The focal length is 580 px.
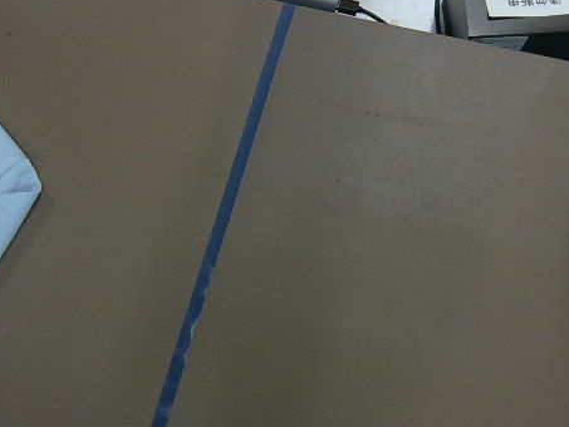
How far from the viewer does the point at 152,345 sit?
16.15 inches

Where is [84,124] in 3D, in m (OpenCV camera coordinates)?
(-0.155, -0.069, 0.454)

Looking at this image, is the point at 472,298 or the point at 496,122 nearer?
the point at 472,298

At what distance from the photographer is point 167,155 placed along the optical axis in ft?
1.46

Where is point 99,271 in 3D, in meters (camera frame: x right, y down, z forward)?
(-0.134, 0.042, 0.425)

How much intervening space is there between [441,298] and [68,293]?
26.7cm

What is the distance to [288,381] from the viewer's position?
400 mm

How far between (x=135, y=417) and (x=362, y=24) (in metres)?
0.34

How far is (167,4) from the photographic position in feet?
1.56

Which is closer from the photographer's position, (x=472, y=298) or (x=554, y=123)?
(x=472, y=298)

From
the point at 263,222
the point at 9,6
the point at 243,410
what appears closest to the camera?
the point at 243,410

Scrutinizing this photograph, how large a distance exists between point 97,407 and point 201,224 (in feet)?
0.47

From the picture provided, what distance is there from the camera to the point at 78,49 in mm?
469

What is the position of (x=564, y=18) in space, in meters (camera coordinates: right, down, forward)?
(0.241, -0.169, 0.494)

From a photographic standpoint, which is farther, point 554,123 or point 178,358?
point 554,123

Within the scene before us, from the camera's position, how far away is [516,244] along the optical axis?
0.41 metres

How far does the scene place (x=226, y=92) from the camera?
45.4cm

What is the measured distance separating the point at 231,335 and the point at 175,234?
85mm

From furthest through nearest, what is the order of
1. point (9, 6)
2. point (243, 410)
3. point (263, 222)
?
point (9, 6)
point (263, 222)
point (243, 410)

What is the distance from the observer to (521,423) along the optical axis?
15.21 inches

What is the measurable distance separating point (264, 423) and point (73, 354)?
0.14m

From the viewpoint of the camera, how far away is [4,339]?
1.368ft

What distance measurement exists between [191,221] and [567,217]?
0.27m
